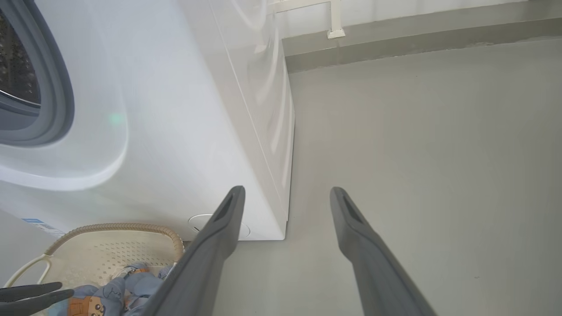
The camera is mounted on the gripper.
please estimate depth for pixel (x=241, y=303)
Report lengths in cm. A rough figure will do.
Approx. 39 centimeters.
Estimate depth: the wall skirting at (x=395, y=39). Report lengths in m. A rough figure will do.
Approx. 0.82 meters.
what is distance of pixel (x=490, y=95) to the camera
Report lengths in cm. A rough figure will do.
Approx. 62 centimeters.
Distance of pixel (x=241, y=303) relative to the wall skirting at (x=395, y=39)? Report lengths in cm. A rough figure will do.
Approx. 102 centimeters.
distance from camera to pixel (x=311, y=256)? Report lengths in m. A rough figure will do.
Approx. 0.42 meters.
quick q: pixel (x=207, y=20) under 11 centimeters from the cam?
Nope.
